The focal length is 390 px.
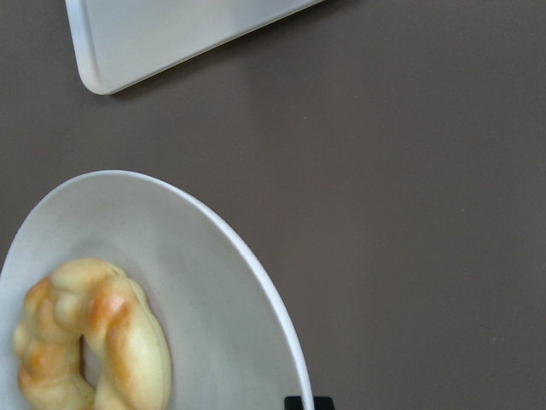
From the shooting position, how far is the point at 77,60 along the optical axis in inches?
15.67

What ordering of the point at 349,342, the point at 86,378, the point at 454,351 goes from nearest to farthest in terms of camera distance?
the point at 86,378 → the point at 454,351 → the point at 349,342

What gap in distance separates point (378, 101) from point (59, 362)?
0.261 metres

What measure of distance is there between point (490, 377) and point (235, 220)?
21.8 centimetres

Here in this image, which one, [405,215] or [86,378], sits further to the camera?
[405,215]

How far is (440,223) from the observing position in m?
0.272

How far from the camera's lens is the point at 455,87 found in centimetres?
26.5

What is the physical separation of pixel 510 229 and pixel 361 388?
0.518ft

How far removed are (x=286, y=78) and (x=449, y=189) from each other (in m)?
0.149

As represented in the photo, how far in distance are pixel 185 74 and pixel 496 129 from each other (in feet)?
0.832

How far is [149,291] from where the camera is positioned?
20.1cm

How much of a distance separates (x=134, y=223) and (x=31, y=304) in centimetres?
7.8

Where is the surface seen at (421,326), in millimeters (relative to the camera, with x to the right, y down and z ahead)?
(105, 87, 280)

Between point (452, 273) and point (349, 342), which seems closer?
point (452, 273)

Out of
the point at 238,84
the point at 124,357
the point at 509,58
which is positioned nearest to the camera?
the point at 124,357

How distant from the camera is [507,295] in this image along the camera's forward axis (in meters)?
0.257

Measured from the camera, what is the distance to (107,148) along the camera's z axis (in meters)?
0.397

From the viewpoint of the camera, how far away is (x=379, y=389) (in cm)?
29.5

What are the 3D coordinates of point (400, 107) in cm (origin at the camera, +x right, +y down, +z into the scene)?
(9.0, -6.8, 28.0)

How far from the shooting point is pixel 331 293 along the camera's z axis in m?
0.307

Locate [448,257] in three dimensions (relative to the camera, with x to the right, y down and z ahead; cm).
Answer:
(12.0, 3.7, 27.1)

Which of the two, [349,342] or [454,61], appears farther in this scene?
[349,342]

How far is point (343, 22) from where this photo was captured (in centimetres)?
29.4
